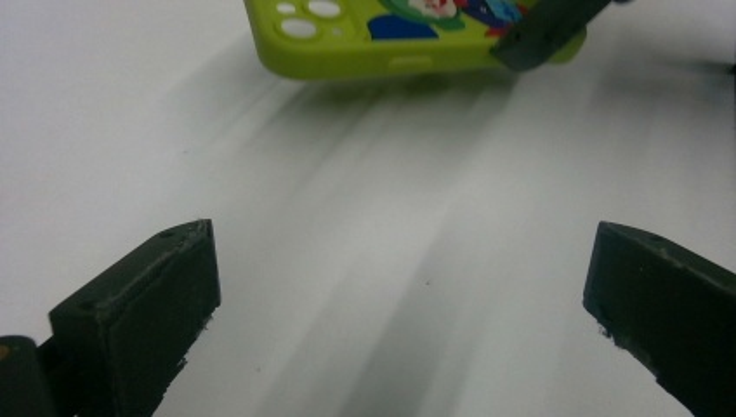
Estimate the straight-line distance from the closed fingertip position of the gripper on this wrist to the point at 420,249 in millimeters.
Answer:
54

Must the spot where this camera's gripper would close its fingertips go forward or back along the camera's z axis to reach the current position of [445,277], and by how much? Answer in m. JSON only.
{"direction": "forward", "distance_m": 0.046}

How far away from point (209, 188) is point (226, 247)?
31 millimetres

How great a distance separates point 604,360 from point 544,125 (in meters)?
0.125

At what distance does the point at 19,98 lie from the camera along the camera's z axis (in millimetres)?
181

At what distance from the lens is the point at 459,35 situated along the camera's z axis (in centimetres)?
15.7

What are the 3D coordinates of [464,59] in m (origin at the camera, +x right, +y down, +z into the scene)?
(0.040, -0.063, 0.158)

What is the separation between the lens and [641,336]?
0.076m

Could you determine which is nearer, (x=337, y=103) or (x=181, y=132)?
(x=181, y=132)

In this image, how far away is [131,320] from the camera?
2.29 inches

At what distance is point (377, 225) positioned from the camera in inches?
6.61

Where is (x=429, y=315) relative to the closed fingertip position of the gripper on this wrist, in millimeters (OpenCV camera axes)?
(15, 35, 36)

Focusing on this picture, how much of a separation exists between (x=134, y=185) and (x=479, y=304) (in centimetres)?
15.7

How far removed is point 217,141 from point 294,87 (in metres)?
0.052

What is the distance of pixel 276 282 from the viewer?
0.149 metres

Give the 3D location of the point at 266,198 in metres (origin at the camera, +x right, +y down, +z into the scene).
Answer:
(-0.045, -0.004, 0.168)

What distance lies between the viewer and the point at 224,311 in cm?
14.1

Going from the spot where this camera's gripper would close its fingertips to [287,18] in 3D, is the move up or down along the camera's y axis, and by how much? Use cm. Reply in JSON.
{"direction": "up", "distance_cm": 8.0}

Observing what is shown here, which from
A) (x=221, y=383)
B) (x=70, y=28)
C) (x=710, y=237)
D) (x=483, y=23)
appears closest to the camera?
(x=221, y=383)

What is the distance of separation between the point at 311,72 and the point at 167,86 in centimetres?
10.0

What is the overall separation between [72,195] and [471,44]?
17.9 centimetres

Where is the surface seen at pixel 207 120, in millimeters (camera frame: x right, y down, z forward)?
(-80, -44, 187)

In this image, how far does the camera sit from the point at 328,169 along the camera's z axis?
180 mm

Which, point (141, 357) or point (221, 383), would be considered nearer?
point (141, 357)

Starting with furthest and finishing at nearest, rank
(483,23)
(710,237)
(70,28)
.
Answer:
(70,28) → (710,237) → (483,23)

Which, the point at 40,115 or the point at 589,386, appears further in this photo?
the point at 40,115

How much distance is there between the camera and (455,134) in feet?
0.662
